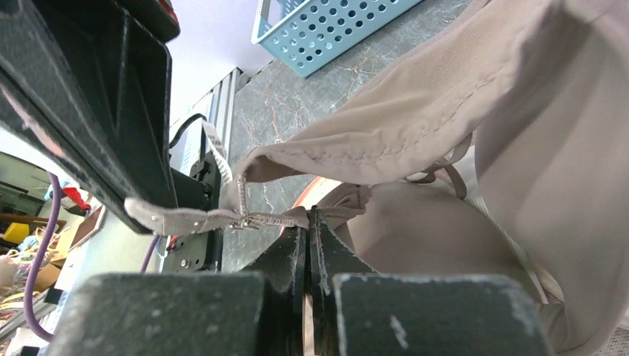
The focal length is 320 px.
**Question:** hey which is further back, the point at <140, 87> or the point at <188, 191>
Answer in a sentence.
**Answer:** Depth comparison of the point at <140, 87> and the point at <188, 191>: the farther is the point at <188, 191>.

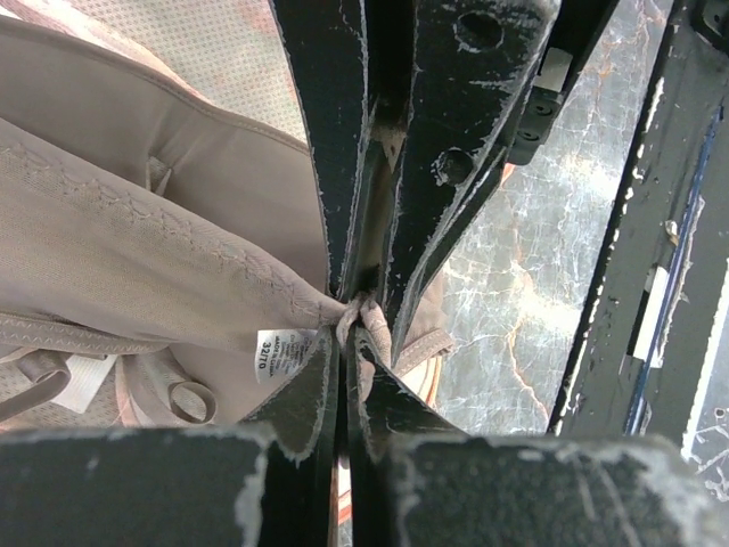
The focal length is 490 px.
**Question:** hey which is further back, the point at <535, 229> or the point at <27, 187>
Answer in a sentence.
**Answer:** Depth comparison of the point at <535, 229> and the point at <27, 187>: the farther is the point at <535, 229>.

